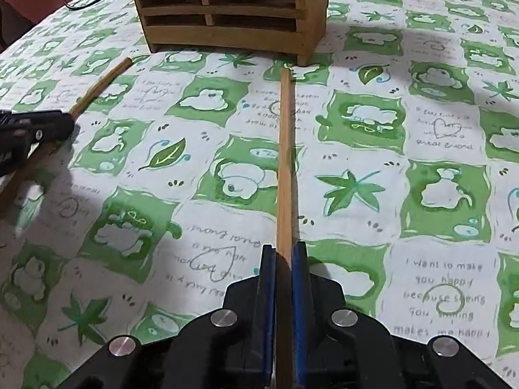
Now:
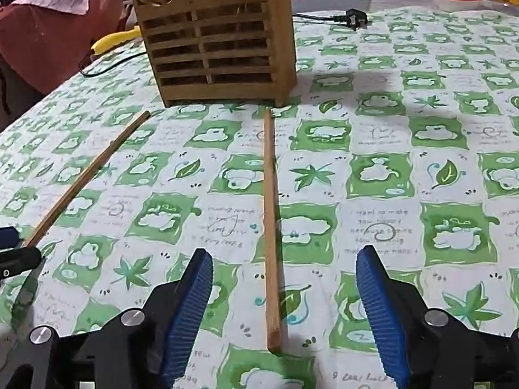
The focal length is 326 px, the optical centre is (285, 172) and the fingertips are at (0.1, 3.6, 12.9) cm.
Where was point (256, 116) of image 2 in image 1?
[269, 76]
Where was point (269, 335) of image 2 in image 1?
out of view
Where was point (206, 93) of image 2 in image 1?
[204, 38]
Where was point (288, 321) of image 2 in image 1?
out of view
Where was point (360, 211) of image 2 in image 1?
[418, 261]
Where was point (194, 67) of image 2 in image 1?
[189, 3]
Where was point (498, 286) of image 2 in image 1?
out of view
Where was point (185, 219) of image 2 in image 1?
[158, 241]
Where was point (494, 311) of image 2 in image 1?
out of view
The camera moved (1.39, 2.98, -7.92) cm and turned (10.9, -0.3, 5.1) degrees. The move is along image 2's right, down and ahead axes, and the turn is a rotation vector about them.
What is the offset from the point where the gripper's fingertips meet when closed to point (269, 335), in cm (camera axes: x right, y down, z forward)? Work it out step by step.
Match in image 1: out of view, so can't triangulate
Depth ≈ 13.8 cm
Right of the camera ≈ -0.7 cm
Down from the camera ≈ 7.6 cm
From the fingertips = (right, down, depth) − fingertips = (-0.7, 7.6, 13.8) − (0.1, 3.6, 12.9) = (-0.8, 4.0, 0.9) cm
Between the fingers? no
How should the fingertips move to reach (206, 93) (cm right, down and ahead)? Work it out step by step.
Match in image 1: (204, 38)
Lens distortion: too large to triangulate
Depth ≈ 32.1 cm
Right of the camera ≈ -8.1 cm
Down from the camera ≈ -8.2 cm
From the fingertips = (right, down, depth) − fingertips = (-8.1, -8.2, 32.1) − (0.1, 3.6, 12.9) = (-8.2, -11.8, 19.2) cm
Between the fingers? no
